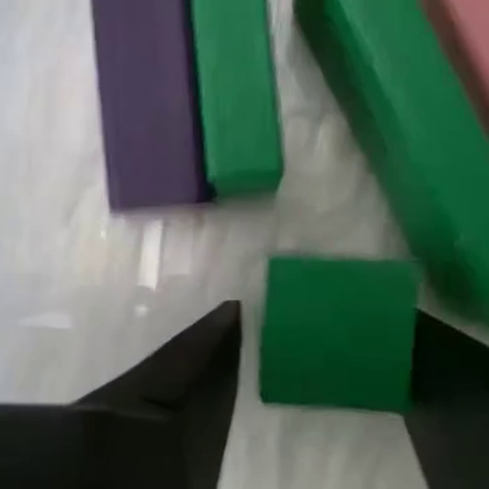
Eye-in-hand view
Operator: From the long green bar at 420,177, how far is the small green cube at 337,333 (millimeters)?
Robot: 36 millimeters
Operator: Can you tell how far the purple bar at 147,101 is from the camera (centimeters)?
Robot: 10 centimeters
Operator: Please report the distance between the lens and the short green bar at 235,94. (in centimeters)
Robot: 9 centimeters
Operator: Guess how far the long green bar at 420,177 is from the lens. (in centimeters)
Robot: 9 centimeters
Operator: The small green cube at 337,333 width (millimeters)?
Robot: 26 millimeters
